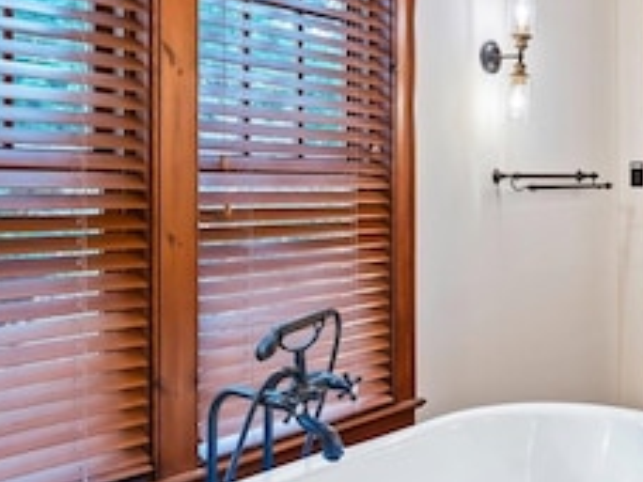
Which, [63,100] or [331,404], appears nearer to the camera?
[63,100]

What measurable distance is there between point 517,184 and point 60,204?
1.89 metres

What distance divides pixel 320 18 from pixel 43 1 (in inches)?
34.2

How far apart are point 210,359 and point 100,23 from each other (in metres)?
0.85

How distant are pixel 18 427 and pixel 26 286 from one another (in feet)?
0.95

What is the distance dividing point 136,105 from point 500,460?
1287 millimetres

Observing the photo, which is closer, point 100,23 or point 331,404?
point 100,23

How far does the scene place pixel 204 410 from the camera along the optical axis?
2293 millimetres

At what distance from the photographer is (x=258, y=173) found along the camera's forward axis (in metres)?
2.42

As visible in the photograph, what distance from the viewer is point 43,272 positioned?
6.47ft

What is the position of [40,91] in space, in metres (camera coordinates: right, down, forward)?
(-0.58, -0.31, 1.96)

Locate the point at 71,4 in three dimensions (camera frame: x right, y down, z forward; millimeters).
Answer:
(-527, -512, 2007)

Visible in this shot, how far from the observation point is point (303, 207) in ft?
8.31

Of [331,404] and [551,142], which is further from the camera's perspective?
[551,142]

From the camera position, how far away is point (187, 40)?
7.25ft

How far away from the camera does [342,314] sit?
2.67 m

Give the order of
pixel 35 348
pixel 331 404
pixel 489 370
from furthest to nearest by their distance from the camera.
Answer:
1. pixel 489 370
2. pixel 331 404
3. pixel 35 348

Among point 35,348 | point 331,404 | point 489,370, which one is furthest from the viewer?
point 489,370

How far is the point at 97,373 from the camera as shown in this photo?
6.83ft

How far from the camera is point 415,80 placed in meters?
2.87

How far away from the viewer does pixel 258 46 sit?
2.41 metres

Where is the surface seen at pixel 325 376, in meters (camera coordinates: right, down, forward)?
(0.02, 0.30, 2.02)

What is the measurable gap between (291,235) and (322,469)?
2.50 feet
